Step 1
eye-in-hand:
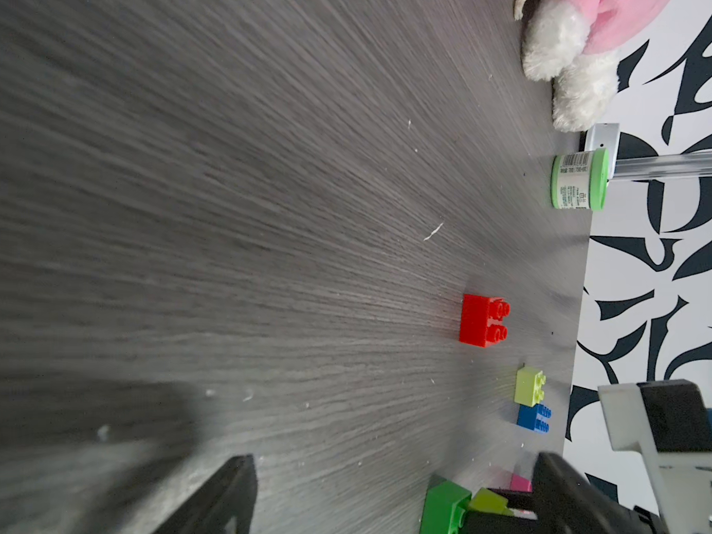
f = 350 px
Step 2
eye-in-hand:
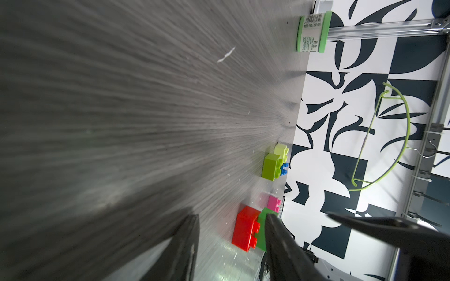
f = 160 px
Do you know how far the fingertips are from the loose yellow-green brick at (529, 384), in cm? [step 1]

Approximately 31.1 centimeters.

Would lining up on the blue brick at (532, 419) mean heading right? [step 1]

Yep.

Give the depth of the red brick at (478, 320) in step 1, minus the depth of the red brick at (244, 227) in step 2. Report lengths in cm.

6.5 centimeters.

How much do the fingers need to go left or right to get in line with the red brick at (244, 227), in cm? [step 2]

Right 1.6 centimeters.

